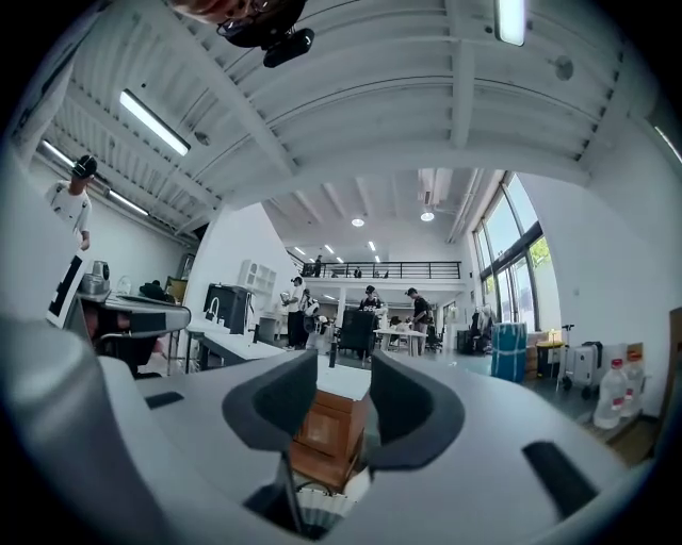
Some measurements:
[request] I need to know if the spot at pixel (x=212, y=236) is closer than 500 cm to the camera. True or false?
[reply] True
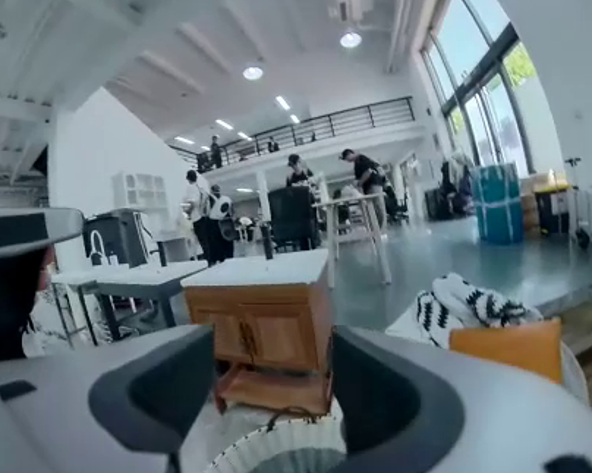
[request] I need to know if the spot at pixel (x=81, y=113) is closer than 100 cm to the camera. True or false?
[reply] False
